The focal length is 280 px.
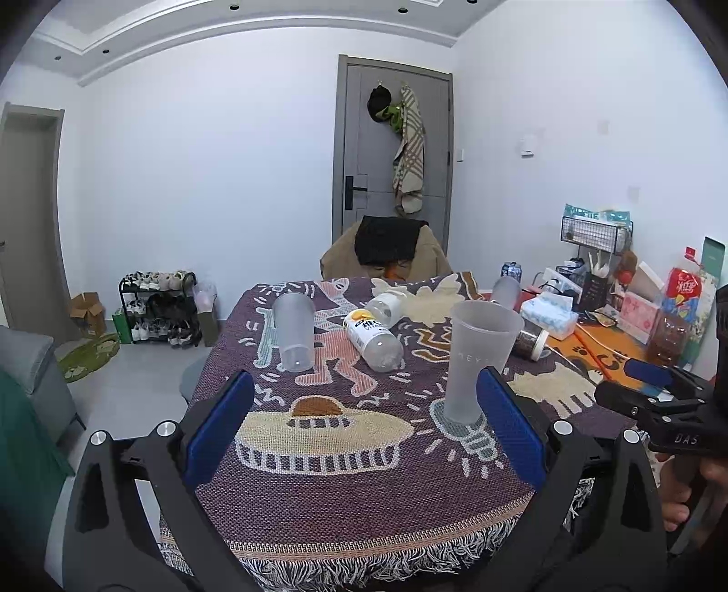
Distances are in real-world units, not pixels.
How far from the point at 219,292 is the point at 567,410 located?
7.023ft

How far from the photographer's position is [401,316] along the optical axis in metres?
0.623

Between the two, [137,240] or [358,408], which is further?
[137,240]

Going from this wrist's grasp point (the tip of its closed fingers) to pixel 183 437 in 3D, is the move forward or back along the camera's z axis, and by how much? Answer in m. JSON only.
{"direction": "back", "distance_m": 0.068}

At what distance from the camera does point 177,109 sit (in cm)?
137.2

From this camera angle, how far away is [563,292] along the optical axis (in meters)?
0.774

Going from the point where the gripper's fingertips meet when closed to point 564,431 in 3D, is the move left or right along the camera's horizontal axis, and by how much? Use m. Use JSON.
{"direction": "right", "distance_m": 0.061}

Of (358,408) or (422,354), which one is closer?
(358,408)

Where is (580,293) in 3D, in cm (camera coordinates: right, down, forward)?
(74.6, 0.5, 75.3)

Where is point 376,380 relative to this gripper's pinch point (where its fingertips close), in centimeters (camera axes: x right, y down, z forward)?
(2.0, 10.5, 29.7)

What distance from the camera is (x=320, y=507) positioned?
215 millimetres

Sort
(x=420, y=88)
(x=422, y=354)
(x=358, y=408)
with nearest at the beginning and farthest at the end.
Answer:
(x=358, y=408) → (x=422, y=354) → (x=420, y=88)

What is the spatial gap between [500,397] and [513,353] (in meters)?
0.466

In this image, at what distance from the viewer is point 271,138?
64.81 inches

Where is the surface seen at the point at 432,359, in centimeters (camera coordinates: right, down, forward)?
(12.3, 12.3, 48.3)

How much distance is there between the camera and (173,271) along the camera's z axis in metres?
1.776

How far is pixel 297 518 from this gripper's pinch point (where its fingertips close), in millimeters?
208

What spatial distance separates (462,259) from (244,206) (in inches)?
63.20

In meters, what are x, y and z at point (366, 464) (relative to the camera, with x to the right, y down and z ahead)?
(0.002, 0.196, 0.274)

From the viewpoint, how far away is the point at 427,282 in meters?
0.791

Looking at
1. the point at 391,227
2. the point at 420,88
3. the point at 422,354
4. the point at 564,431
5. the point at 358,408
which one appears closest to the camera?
the point at 564,431

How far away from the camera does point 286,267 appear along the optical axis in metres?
1.987

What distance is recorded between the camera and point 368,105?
168.0 cm

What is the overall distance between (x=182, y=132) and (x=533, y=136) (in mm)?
2232

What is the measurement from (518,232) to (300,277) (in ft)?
4.910

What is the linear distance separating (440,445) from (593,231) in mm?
902

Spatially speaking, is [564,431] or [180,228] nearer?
[564,431]
